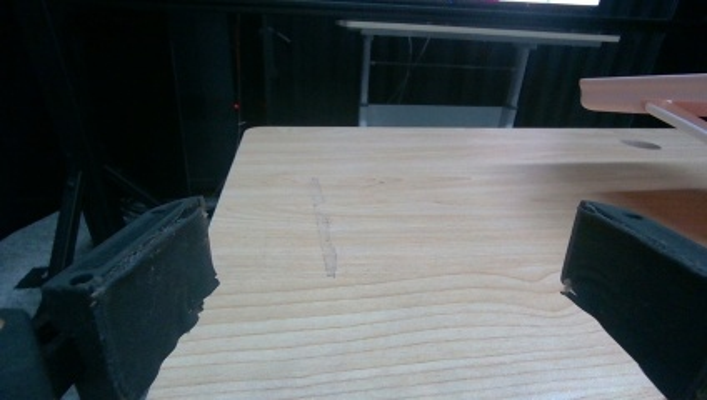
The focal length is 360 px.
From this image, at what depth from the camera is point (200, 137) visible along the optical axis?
1220 millimetres

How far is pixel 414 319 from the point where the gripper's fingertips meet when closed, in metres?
0.10

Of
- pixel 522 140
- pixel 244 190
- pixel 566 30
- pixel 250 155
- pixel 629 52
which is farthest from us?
pixel 629 52

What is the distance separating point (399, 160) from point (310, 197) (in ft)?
0.43

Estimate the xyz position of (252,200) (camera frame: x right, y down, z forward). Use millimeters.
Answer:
(-85, 0, 303)

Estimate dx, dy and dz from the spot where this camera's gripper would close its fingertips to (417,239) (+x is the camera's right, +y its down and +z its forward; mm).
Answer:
(37, 21, 149)

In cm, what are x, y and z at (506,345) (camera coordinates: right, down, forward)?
(7.5, 7.2, 17.8)

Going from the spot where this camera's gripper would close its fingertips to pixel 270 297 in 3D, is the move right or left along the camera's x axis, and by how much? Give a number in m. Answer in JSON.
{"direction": "left", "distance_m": 0.056}

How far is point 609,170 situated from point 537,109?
3.463 feet

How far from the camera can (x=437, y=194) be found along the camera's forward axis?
32.9cm

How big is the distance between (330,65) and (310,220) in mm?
1023

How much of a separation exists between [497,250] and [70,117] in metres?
0.72

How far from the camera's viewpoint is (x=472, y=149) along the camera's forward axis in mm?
447

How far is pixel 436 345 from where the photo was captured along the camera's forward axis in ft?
0.58

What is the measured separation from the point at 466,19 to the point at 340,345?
824mm

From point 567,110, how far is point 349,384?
58.63 inches

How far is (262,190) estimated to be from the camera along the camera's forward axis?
1.050 ft

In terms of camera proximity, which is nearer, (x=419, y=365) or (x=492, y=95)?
(x=419, y=365)

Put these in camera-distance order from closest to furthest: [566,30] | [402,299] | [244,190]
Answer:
[402,299], [244,190], [566,30]

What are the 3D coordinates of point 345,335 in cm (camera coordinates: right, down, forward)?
(-0.4, 6.8, 18.1)

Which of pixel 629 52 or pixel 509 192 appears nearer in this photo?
pixel 509 192

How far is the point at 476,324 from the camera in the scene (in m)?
0.19

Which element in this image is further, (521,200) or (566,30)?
(566,30)

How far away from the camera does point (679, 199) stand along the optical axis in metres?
0.34

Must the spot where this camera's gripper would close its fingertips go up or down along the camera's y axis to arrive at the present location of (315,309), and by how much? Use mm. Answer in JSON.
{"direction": "down", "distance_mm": 52}

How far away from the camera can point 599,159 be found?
0.43m

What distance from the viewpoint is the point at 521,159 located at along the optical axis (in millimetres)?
421
